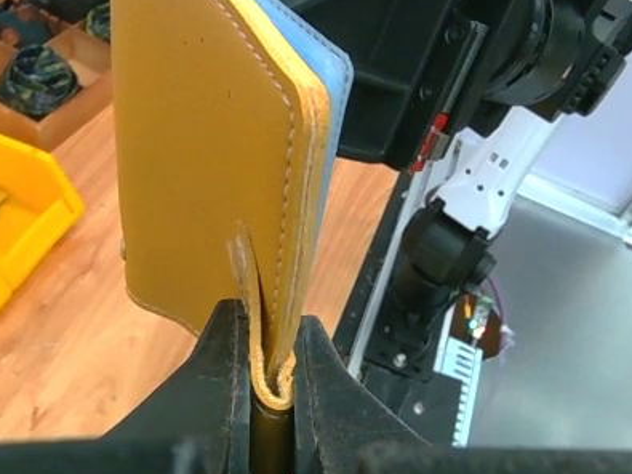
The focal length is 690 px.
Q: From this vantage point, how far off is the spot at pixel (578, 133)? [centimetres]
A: 90.6
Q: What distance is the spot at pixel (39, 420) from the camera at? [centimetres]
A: 56.3
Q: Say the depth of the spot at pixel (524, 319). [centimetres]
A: 79.5
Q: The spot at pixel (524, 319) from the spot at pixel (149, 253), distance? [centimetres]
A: 69.6
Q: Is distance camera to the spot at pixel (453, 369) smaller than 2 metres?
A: yes
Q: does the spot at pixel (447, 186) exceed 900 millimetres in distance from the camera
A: no
